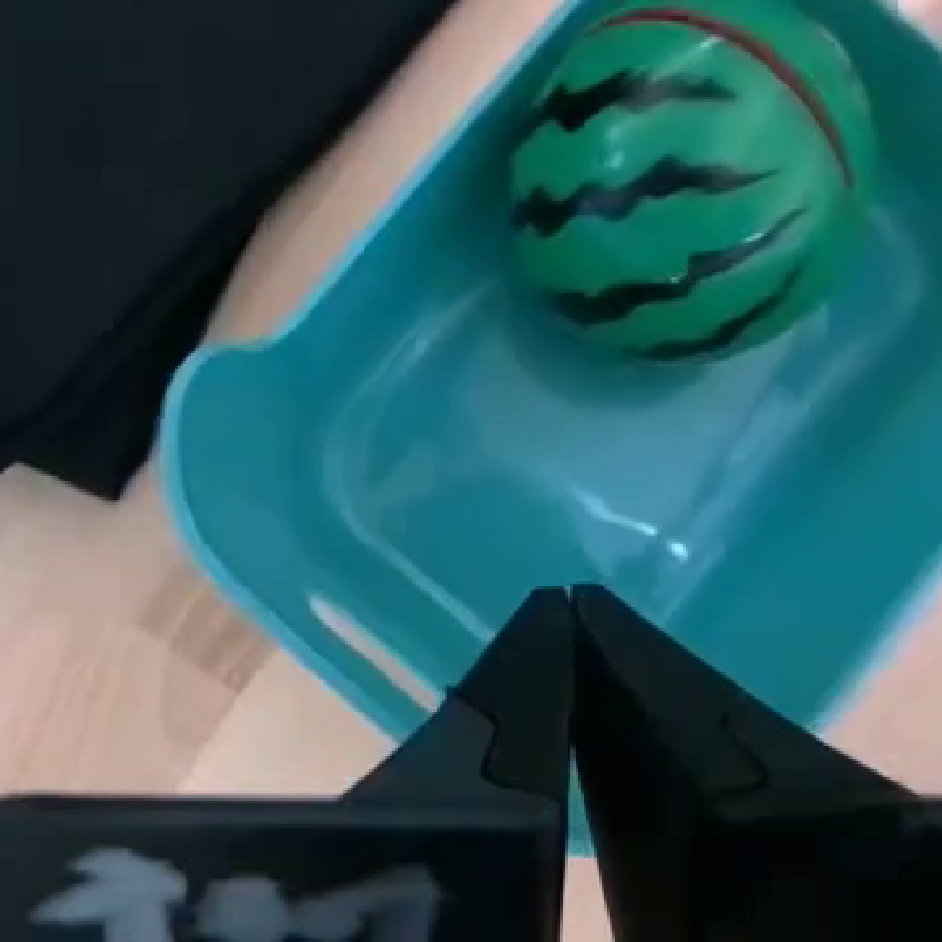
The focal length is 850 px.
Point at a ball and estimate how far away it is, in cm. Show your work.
Position in the image: (692, 171)
Endpoints: (511, 180), (870, 180)
Size in pixels = 870 - 511 = 359 px
True size ≈ 5.6 cm
Distance from the camera = focal length · true size / size in pixels = 850 · 5.6 / 359 = 13.3 cm
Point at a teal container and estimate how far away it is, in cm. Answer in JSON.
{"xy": [422, 461], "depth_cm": 17.7}
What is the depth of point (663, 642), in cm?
8.6
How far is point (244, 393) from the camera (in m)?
0.139
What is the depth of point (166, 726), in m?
0.175
